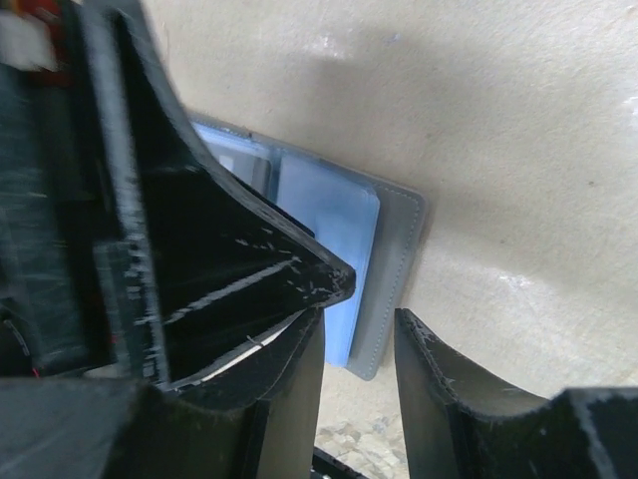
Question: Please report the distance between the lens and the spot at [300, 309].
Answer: Roughly 16 cm from the viewpoint.

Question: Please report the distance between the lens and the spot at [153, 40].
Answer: Roughly 9 cm from the viewpoint.

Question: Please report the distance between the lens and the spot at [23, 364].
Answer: Roughly 13 cm from the viewpoint.

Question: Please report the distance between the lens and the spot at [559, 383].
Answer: Roughly 19 cm from the viewpoint.

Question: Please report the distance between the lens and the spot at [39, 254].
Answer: Roughly 10 cm from the viewpoint.

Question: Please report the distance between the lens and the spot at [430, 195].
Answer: Roughly 19 cm from the viewpoint.

